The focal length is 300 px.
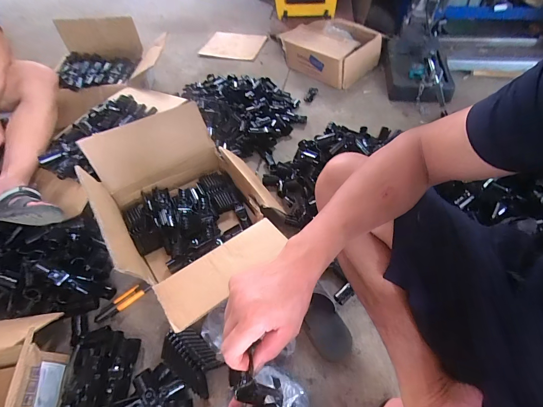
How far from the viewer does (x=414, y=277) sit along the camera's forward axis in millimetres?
448

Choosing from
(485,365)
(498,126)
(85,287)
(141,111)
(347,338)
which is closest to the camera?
(498,126)

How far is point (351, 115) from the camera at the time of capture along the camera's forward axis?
1176 millimetres

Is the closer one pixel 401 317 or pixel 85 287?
pixel 401 317

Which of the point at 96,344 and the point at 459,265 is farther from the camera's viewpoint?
the point at 96,344

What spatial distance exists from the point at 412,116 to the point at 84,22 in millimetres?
1506

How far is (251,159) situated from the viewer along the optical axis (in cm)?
108.7

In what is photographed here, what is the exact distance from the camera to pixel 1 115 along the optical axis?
4.151ft

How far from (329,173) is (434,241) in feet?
0.654

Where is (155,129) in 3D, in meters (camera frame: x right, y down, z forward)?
(-0.298, -0.194, 0.824)

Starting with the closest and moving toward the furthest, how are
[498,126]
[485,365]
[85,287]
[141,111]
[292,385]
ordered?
[498,126] → [485,365] → [292,385] → [85,287] → [141,111]

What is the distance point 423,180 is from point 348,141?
1.554 feet

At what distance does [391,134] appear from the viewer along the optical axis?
1.018 metres

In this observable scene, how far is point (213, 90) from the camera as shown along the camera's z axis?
125.8 cm

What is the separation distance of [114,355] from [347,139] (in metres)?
0.786

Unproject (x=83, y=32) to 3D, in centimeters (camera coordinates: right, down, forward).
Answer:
(-86.3, -79.5, 149.9)

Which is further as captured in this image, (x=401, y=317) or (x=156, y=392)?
(x=156, y=392)

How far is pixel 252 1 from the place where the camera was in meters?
2.497

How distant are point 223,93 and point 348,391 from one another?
1.087 metres

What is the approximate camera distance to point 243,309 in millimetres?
324

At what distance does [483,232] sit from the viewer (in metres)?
0.445

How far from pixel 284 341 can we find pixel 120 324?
598mm

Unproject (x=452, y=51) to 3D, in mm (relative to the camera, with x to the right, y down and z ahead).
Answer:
(993, -835, 1579)
